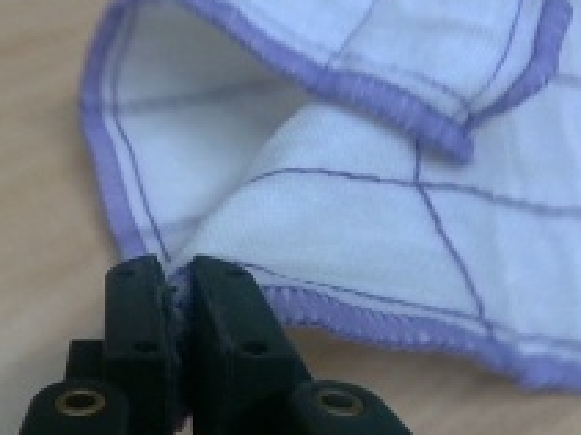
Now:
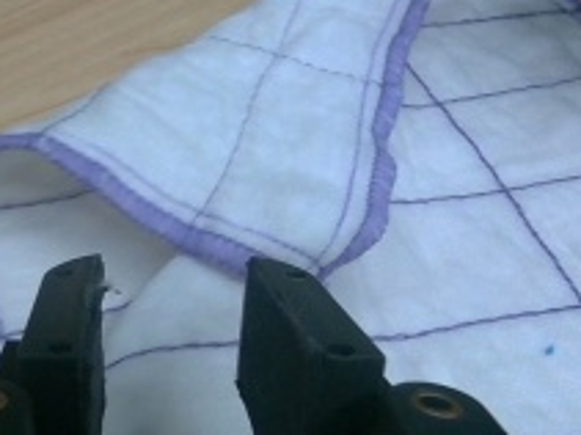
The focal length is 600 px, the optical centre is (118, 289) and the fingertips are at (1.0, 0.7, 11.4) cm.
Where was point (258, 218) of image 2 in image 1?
[404, 55]
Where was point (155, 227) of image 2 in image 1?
[286, 66]
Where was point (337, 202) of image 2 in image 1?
[497, 42]
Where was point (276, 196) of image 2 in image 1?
[426, 35]
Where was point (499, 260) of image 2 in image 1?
out of view
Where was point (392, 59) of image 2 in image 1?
out of view
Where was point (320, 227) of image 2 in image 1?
[477, 66]
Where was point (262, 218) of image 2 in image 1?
[410, 56]
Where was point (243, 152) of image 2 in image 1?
out of view
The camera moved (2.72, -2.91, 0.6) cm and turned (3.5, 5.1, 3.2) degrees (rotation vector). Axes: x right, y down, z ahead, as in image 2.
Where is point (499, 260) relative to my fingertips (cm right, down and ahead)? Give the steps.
Same point in image 1: out of view, so can't triangulate
Depth by eye ≈ 18.1 cm
Right of the camera = (x - centre x) * depth / focal length = (499 - 118) * 18.1 / 600 = 11.5 cm
Down from the camera = (y - centre y) * depth / focal length = (260 - 289) * 18.1 / 600 = -0.9 cm
Offset = (right, down, depth) - fingertips = (11.5, -0.9, 18.1) - (1.0, 0.7, 11.4) = (10.5, -1.6, 6.7) cm
If I closed now, would that point be between the fingertips? no
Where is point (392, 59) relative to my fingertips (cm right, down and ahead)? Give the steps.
Same point in image 1: out of view, so can't triangulate
Depth by eye ≈ 20.8 cm
Right of the camera ≈ 9.6 cm
Down from the camera ≈ -8.1 cm
Offset = (right, down, depth) - fingertips = (9.6, -8.1, 20.8) - (1.0, 0.7, 11.4) = (8.6, -8.8, 9.4) cm
If I closed now, would that point be between the fingertips? no
